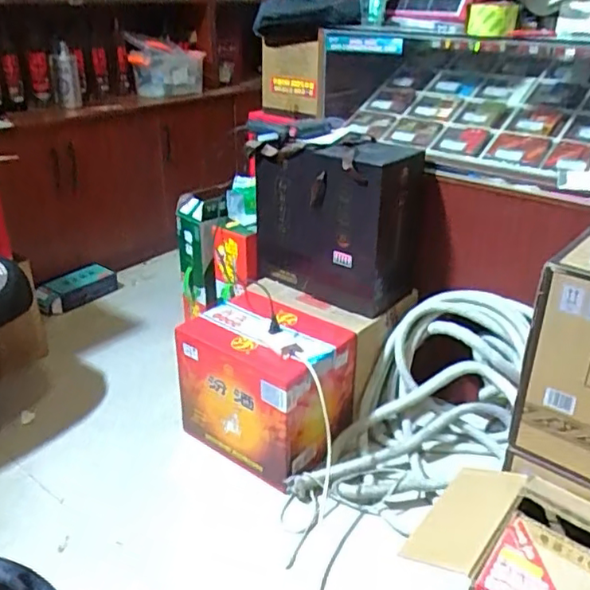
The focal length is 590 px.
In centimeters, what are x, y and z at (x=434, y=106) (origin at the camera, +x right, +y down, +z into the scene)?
(32.8, -44.4, 137.9)

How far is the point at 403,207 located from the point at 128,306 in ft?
3.346

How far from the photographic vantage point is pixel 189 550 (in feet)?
3.673

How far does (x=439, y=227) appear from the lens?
134.2 cm

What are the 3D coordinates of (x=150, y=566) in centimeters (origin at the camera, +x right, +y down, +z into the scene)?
(-26.7, 50.4, 110.1)

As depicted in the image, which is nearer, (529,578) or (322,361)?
(529,578)

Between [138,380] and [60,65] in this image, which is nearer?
[138,380]

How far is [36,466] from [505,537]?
0.977 metres

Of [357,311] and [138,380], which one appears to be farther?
[138,380]

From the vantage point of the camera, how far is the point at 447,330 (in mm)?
1287

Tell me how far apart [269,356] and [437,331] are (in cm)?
38.9

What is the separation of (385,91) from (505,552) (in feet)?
3.674

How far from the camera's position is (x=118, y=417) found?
1439mm

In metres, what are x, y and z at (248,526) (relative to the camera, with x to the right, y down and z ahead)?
(-0.090, 0.451, 1.153)

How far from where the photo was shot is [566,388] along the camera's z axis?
0.832 metres

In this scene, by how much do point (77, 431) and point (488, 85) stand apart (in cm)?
125.0

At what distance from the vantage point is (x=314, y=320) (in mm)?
1325

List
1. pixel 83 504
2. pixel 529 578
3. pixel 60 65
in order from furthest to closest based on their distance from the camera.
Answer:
pixel 60 65 → pixel 83 504 → pixel 529 578

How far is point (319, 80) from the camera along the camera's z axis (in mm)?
1420

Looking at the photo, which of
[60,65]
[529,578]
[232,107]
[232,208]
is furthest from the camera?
[232,107]

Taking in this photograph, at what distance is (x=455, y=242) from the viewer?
1.425 meters

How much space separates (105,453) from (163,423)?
148 millimetres

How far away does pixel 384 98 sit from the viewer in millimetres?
1450
